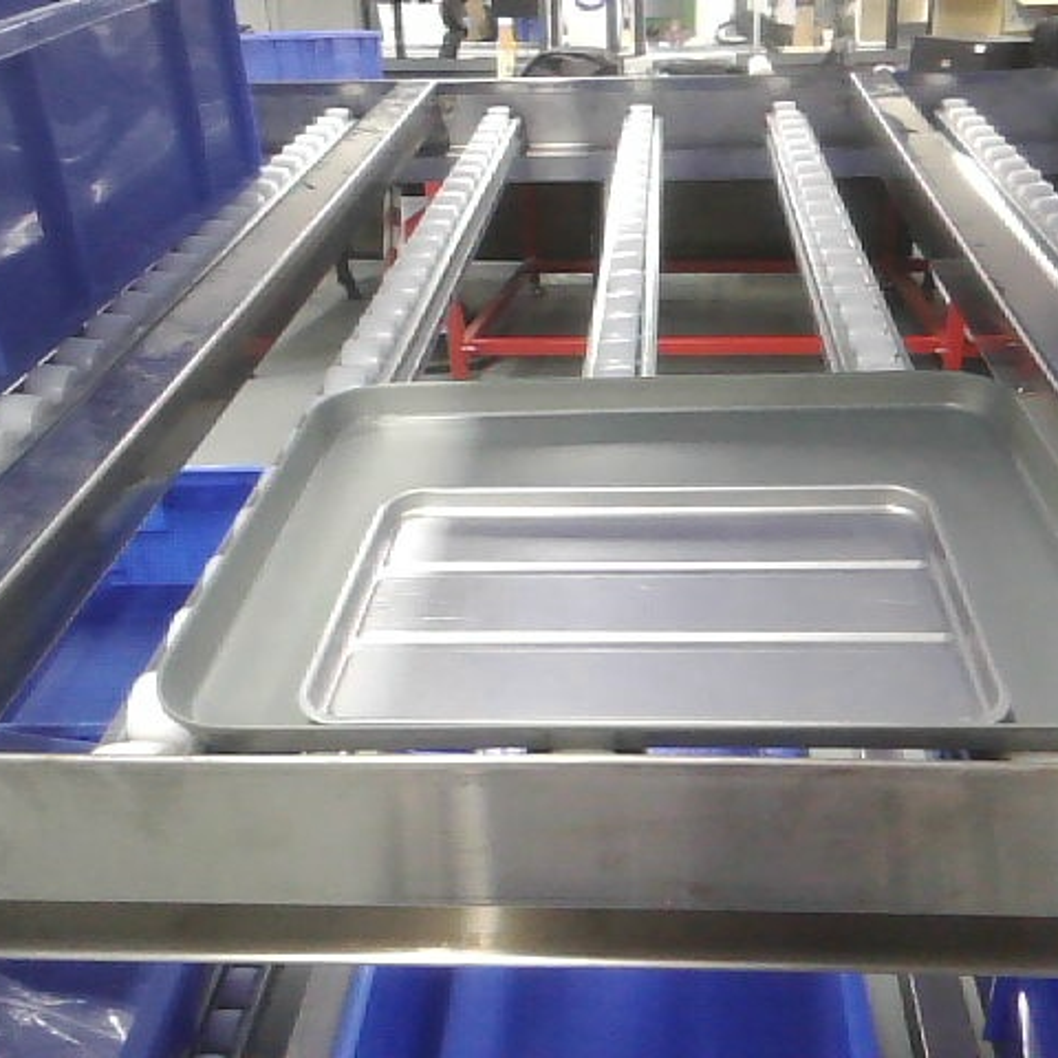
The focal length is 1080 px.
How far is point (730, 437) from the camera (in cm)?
53.0
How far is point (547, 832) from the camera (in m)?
0.337
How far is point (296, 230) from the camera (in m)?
0.744
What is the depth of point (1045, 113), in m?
1.154
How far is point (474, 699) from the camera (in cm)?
37.1
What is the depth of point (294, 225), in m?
0.752
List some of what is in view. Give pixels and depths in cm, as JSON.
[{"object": "silver metal tray", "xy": [494, 560], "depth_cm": 44.0}, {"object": "far left roller track", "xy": [49, 382], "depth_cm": 59.9}, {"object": "steel front rack rail", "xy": [851, 865], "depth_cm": 34.3}]
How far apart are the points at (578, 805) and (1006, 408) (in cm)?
30.8
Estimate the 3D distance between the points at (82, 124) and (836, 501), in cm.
50.7
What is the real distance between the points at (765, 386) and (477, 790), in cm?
29.1
